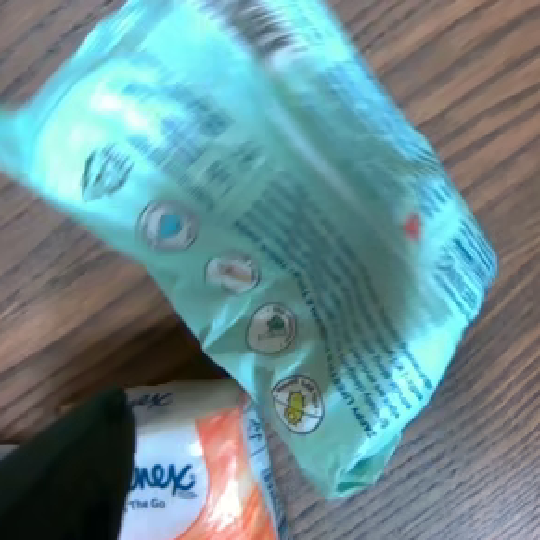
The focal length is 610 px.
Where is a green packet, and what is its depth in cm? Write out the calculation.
Pixel: (216, 140)
Edges: (104, 20), (449, 361)
Size in the image = √((449 − 104)² + (361 − 20)²) = 485 px
Real size ≈ 11.1 cm
Depth = focal length × real size ÷ size in the image = 610 × 11.1 ÷ 485 = 14.0 cm
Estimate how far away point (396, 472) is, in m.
0.17
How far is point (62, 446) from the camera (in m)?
0.07
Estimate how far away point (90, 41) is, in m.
0.15
